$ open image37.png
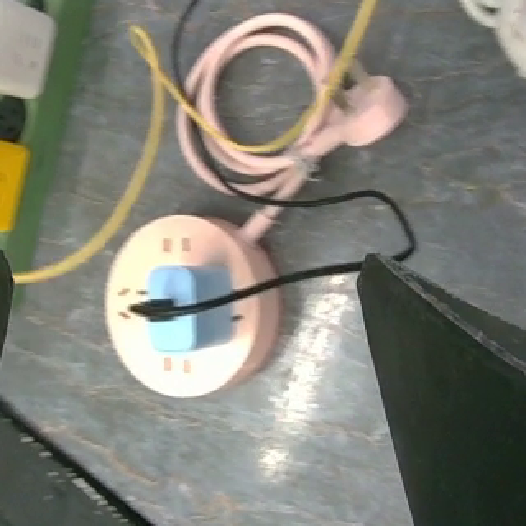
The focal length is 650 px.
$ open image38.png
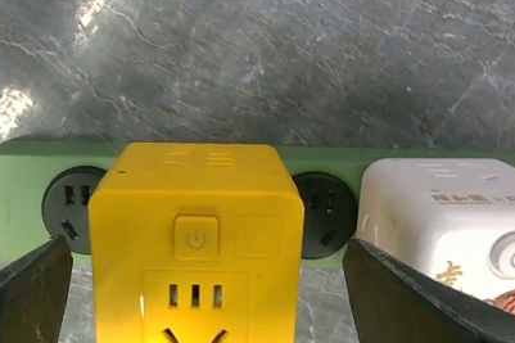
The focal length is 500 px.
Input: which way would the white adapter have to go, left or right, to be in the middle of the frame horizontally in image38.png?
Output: left
